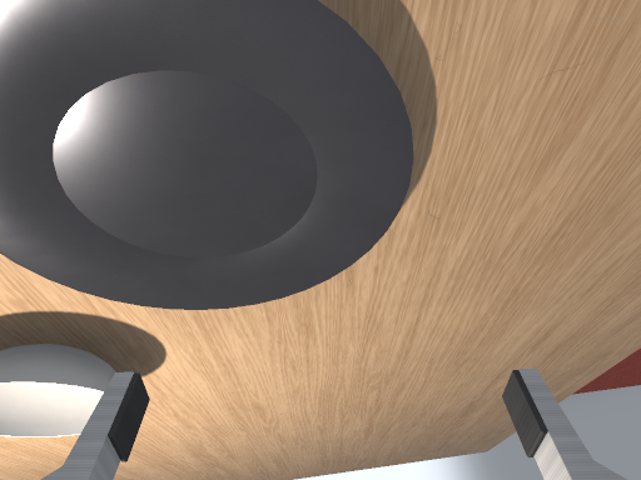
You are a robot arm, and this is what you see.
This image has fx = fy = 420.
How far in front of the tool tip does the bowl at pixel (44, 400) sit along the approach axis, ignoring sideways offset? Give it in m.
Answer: About 0.161m, forward only.
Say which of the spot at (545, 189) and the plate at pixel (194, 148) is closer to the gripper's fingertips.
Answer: The answer is the plate at pixel (194, 148).
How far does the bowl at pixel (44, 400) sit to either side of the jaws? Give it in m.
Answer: Estimate: 0.255m left.
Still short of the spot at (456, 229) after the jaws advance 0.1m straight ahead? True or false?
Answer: true
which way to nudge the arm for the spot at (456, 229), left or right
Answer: Right, I think.
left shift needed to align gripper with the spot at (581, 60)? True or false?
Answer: false
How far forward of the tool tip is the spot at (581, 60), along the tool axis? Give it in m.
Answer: 0.131m more.
